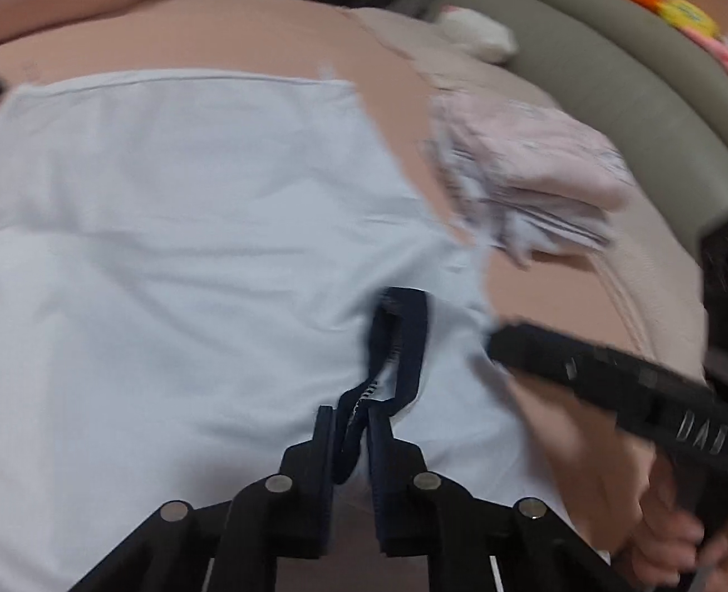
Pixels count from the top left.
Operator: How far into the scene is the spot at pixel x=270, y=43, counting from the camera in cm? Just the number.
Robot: 38
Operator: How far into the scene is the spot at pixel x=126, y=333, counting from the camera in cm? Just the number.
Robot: 11
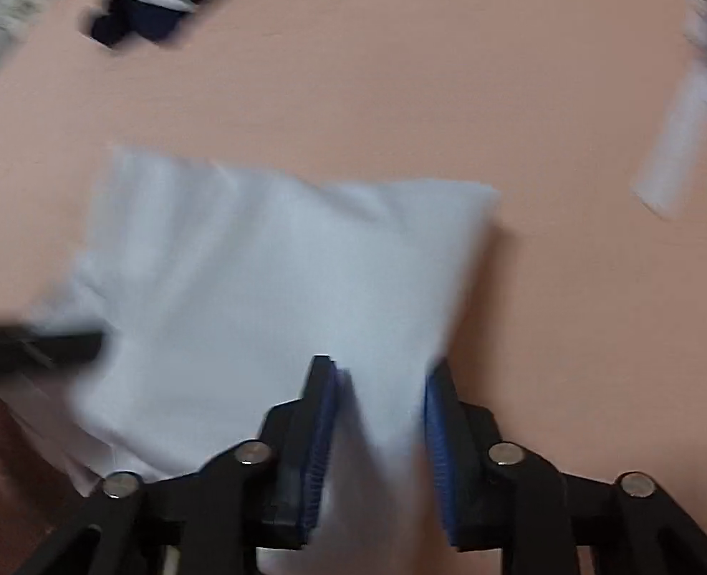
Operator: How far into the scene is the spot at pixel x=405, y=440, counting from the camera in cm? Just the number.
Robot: 13
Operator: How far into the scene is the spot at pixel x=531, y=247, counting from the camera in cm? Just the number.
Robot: 18
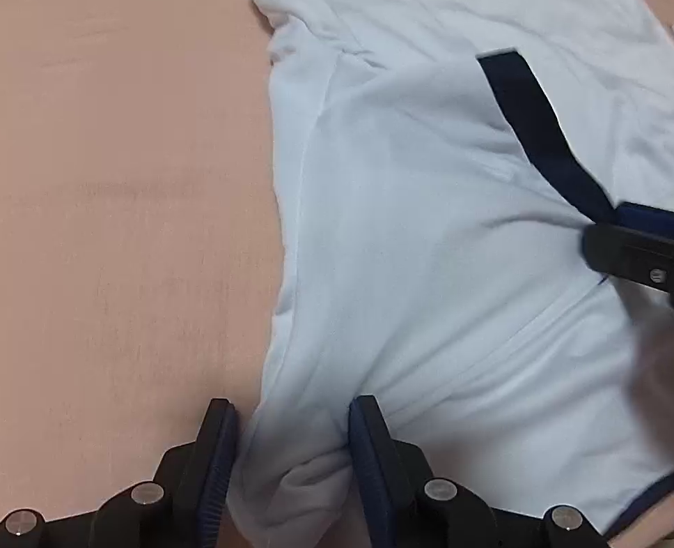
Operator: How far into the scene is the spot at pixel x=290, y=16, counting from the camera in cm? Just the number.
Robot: 18
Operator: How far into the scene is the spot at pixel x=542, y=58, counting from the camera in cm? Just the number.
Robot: 22
